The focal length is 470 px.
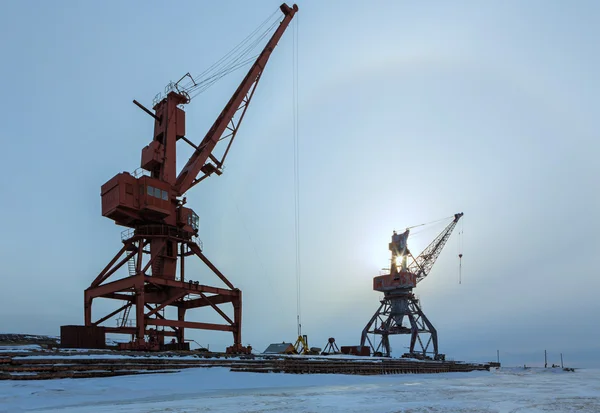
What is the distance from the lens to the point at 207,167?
49812 mm

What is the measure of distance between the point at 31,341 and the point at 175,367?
3106 cm

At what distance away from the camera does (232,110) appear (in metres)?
51.5

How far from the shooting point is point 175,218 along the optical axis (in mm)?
43844

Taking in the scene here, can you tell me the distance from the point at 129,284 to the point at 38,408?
74.1 ft

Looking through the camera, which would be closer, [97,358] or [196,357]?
[97,358]

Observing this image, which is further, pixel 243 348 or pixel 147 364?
pixel 243 348

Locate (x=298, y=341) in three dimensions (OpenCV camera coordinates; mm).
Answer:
(-181, 16260, 57094)

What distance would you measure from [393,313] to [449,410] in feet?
215

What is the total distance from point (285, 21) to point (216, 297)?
36.1m

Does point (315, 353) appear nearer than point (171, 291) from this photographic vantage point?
No

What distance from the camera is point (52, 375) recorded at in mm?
19516

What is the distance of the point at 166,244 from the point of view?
42844mm

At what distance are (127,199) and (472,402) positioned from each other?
99.1 ft

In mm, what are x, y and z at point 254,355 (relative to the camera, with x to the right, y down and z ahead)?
(-3420, 11198, 35625)

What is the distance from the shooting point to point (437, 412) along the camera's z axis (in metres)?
15.6

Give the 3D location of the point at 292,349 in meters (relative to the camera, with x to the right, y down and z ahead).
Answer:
(-0.83, 15.79, 52.34)

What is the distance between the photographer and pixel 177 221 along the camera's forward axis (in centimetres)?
4375

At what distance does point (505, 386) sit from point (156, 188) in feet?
104

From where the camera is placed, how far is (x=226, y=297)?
4425cm

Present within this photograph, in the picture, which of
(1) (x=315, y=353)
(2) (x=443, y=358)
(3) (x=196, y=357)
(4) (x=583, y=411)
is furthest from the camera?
(2) (x=443, y=358)

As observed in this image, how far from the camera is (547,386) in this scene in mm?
34844

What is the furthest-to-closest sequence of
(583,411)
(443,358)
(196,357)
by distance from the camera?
(443,358)
(196,357)
(583,411)
